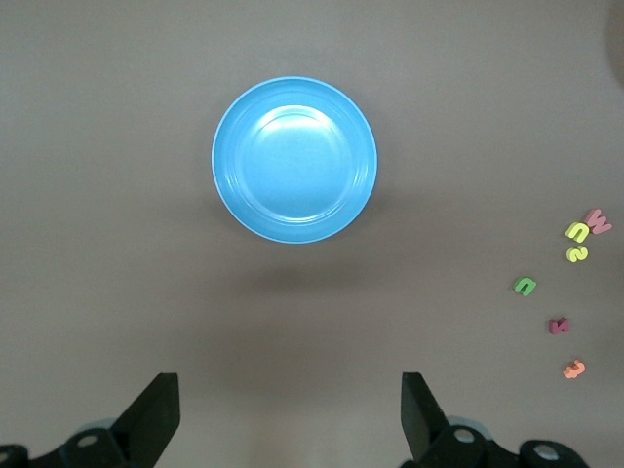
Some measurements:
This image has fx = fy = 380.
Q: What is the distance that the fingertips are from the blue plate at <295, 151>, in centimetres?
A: 34.7
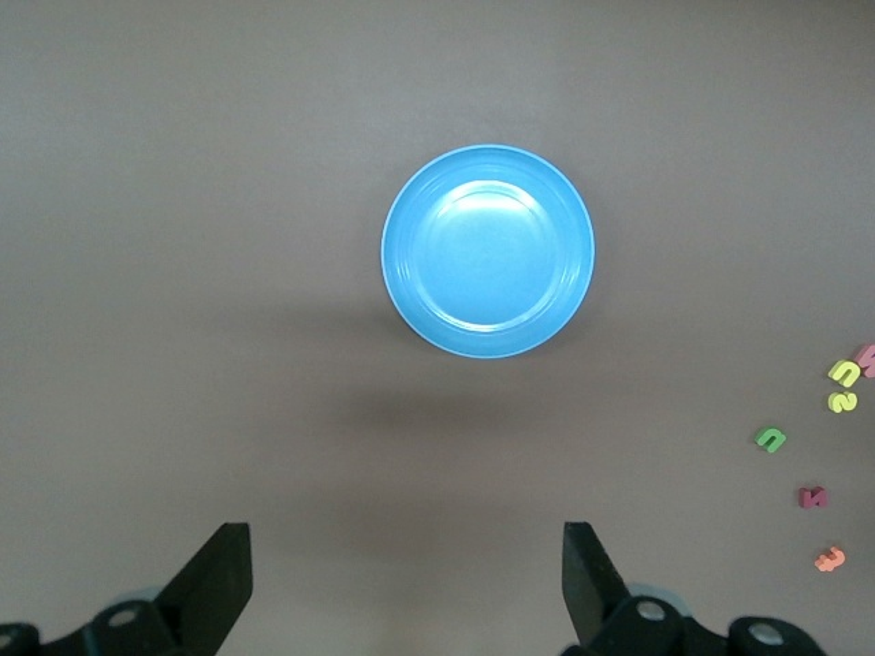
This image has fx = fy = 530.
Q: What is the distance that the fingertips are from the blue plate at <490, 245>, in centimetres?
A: 37.9
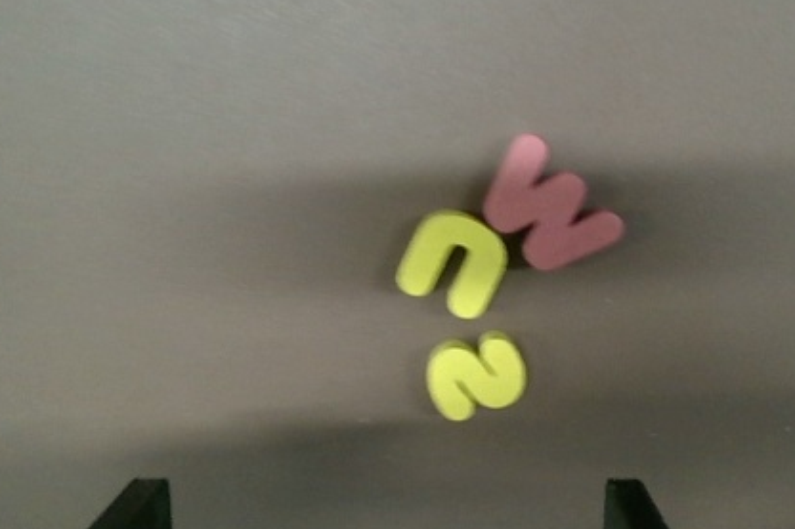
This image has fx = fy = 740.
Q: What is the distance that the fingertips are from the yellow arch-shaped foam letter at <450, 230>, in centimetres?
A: 6.4
